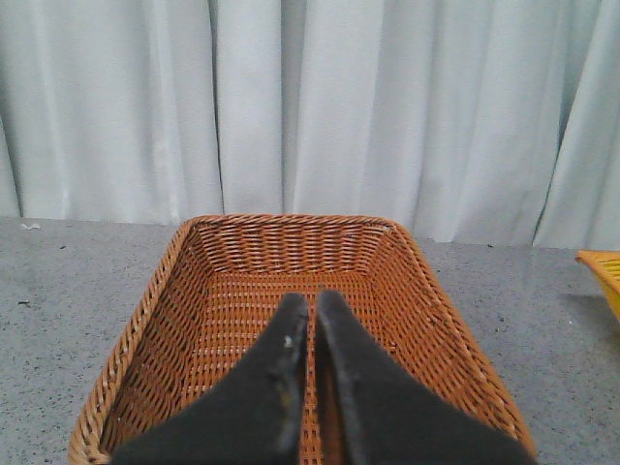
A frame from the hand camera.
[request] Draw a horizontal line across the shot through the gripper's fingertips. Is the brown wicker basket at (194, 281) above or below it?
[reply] The brown wicker basket at (194, 281) appears above the gripper's fingertips in the shot.
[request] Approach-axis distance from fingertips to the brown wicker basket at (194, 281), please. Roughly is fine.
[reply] Roughly 309 mm ahead of the tips.
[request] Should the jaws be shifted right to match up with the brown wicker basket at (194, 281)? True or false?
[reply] false
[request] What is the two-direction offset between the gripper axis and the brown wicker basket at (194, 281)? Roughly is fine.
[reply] Move the gripper 107 mm to the left and 149 mm down.
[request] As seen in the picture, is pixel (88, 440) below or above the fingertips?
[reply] Pixel (88, 440) appears below the fingertips in the picture.
